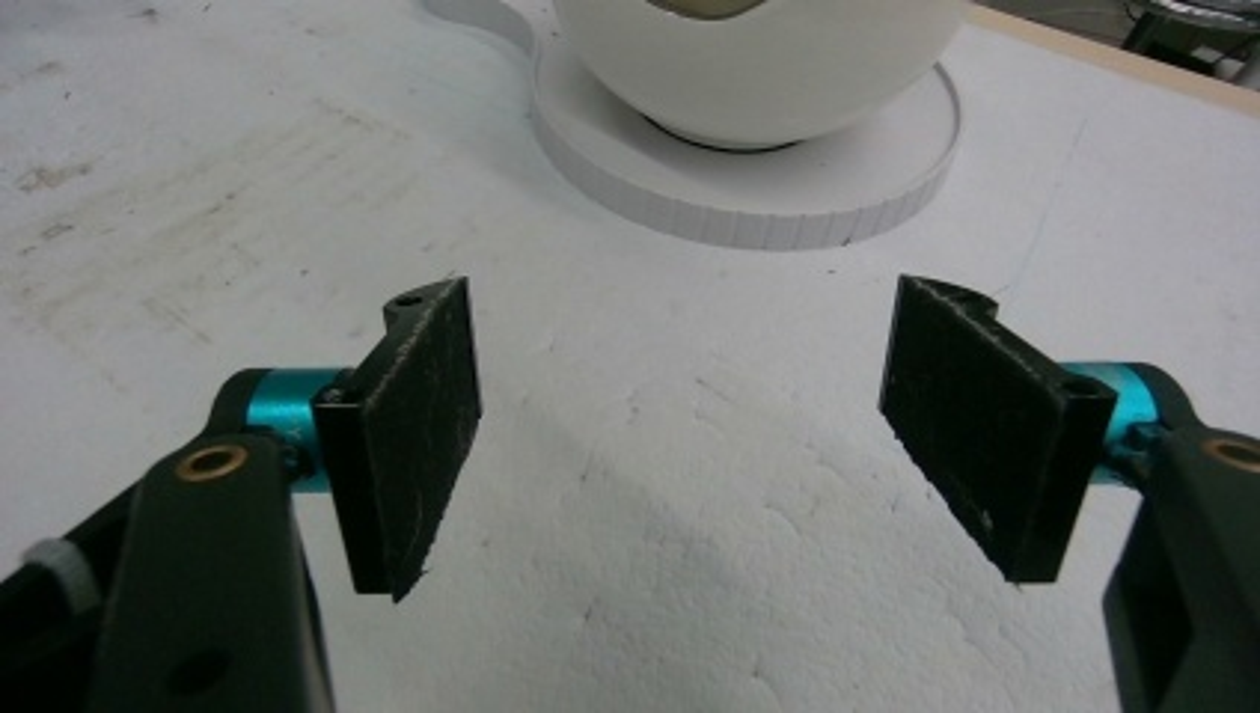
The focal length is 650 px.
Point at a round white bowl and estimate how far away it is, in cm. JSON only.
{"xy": [762, 78], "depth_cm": 17.5}
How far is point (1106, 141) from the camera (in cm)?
25.9
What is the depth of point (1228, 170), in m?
0.25
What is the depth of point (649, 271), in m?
0.20
